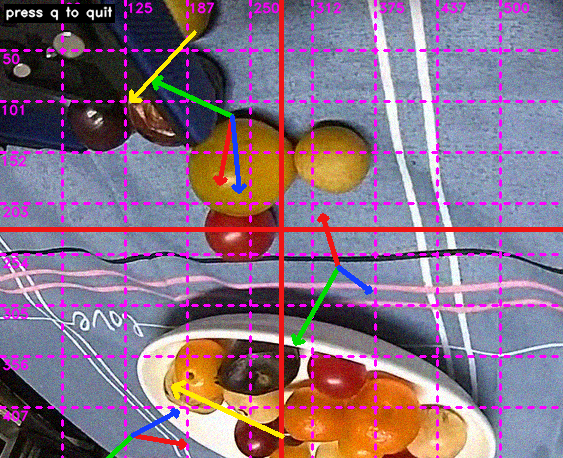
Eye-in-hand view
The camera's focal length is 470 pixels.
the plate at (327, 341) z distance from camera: 22 cm.
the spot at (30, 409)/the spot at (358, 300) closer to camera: The spot at (358, 300).
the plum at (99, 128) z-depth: 19 cm.
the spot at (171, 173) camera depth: 22 cm.
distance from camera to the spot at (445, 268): 20 cm.
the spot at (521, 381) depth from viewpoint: 24 cm.
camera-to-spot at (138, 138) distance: 21 cm.
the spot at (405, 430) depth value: 24 cm.
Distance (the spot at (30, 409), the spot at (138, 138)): 111 cm.
